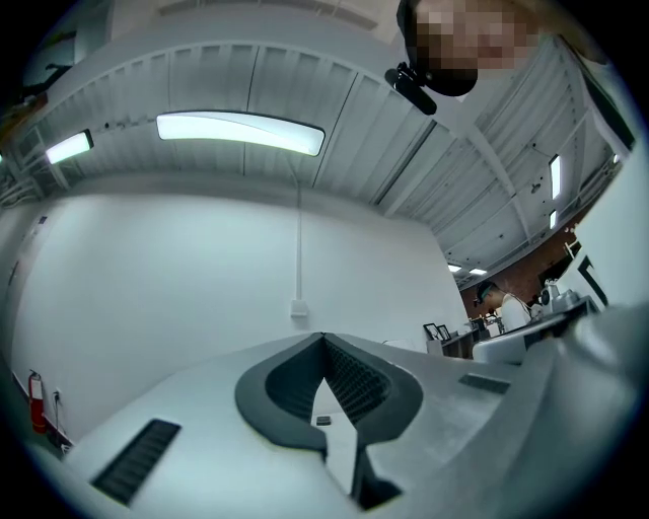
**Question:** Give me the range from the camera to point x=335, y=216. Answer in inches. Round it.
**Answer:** ~55 in

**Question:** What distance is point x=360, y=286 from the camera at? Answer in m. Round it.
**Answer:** ~1.08 m

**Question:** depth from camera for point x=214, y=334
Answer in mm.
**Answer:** ~645 mm

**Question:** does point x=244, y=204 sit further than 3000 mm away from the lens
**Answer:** No

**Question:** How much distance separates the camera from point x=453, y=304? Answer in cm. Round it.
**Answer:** ~136 cm

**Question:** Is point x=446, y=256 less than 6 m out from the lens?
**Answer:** Yes

